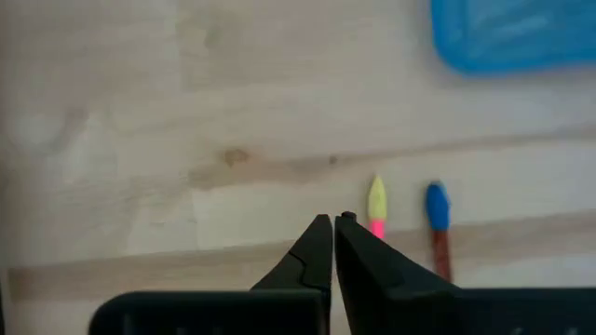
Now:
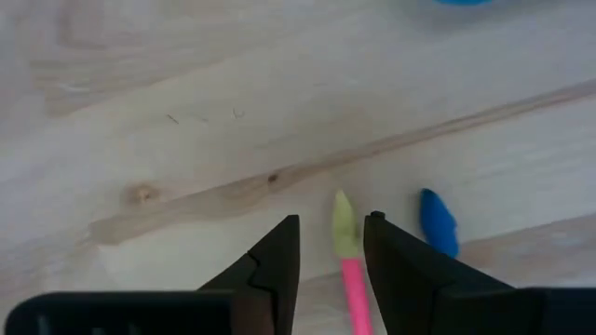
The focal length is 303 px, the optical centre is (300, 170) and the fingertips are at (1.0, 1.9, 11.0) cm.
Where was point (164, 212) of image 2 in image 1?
[249, 172]
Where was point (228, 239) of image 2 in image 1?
[292, 200]
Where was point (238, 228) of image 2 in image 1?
[302, 193]
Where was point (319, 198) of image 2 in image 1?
[362, 179]
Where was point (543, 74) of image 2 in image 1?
[514, 124]
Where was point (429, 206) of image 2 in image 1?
[433, 196]
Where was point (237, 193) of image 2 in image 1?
[306, 167]
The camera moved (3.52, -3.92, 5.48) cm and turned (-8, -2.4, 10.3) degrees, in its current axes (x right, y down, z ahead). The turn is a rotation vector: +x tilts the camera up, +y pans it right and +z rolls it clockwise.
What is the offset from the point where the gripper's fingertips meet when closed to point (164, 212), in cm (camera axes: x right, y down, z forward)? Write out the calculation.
In image 1: (249, 172)
Lens distortion: small
Without the rotation = (249, 172) rotated by (8, 2.4, -10.3) degrees = (259, 138)
Disparity in x = 259 − 164 = 95 px
Pixels from centre = 259 − 300 = -41 px
Depth = (focal length × move right − pixels from centre × move ahead) / disparity = (303 × 3.52 − (-41) × 5.48) / 95 = (1066.56 − (-224.68)) / 95 = 1291.24 / 95 = 13.6 cm
Right of the camera = (x − centre x) × depth / focal length = (164 − 300) × 13.6 / 303 = -6.1 cm
Down from the camera = (y − centre y) × depth / focal length = (212 − 170) × 13.6 / 303 = 1.9 cm
From the fingertips = (right, down, depth) − fingertips = (-6.1, 1.9, 13.6) − (1.0, 1.9, 11.0) = (-7.1, 0.0, 2.6) cm
Between the fingers? no
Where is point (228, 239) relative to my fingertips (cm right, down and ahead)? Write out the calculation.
In image 1: (292, 200)
Lens distortion: small
Without the rotation = (292, 200) rotated by (8, 2.4, -10.3) degrees = (306, 158)
Disparity in y = 158 − 239 = -81 px
Pixels from centre = 158 − 170 = -12 px
Depth = (focal length × move down − pixels from centre × move ahead) / disparity = (303 × (-3.92) − (-12) × 5.48) / (-81) = (-1187.76 − (-65.76)) / (-81) = -1122 / (-81) = 13.9 cm
Right of the camera = (x − centre x) × depth / focal length = (228 − 300) × 13.9 / 303 = -3.3 cm
Down from the camera = (y − centre y) × depth / focal length = (239 − 170) × 13.9 / 303 = 3.2 cm
From the fingertips = (right, down, depth) − fingertips = (-3.3, 3.2, 13.9) − (1.0, 1.9, 11.0) = (-4.3, 1.3, 2.9) cm
Between the fingers? no
